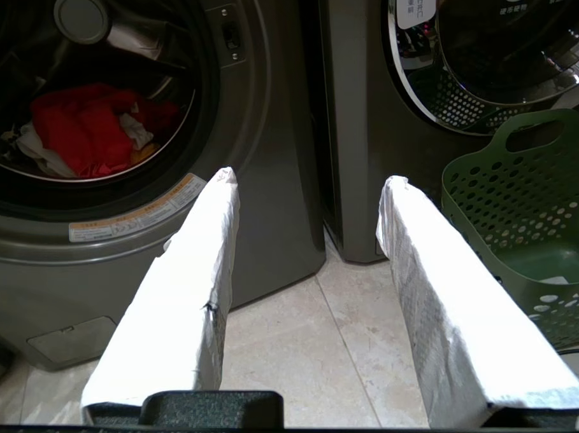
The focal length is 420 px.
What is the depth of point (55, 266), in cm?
66.5
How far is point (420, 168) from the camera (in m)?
0.747
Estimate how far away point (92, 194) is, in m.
0.689
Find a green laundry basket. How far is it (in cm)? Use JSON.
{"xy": [559, 207], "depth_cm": 82.4}
